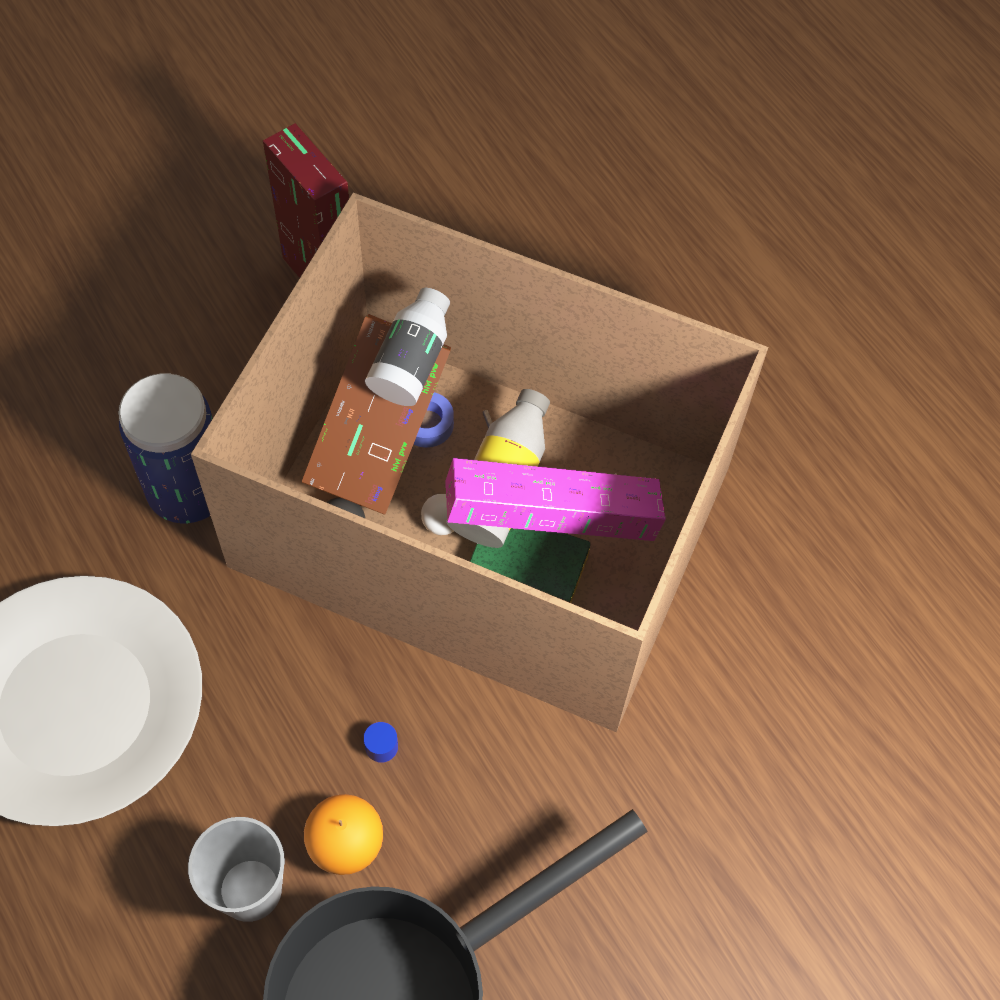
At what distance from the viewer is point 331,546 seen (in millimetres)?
1282

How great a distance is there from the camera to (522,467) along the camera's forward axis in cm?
136.3

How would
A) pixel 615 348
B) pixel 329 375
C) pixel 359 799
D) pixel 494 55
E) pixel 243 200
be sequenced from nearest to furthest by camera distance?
pixel 359 799, pixel 615 348, pixel 329 375, pixel 243 200, pixel 494 55

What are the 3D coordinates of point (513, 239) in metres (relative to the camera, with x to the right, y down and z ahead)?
(0.015, -0.281, 1.624)

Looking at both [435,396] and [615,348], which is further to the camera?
[435,396]

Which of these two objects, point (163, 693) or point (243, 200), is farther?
point (243, 200)

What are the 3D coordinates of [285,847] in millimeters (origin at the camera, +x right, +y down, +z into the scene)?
(-187, 303, 1315)

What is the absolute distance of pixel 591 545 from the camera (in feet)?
4.769

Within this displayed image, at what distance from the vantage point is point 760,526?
4.826 ft

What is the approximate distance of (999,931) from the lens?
129.6 cm

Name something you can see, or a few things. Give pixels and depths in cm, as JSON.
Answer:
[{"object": "ball", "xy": [436, 515], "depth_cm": 142.4}, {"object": "bottle", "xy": [410, 349], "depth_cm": 133.9}]

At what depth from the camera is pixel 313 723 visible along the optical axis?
1.367 m

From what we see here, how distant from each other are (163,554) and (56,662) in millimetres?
142

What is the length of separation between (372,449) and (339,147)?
0.439m

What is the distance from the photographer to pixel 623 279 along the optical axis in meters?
1.603

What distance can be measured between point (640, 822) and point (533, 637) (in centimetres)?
17.5

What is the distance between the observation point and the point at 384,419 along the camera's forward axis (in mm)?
1407

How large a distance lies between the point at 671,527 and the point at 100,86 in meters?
0.830
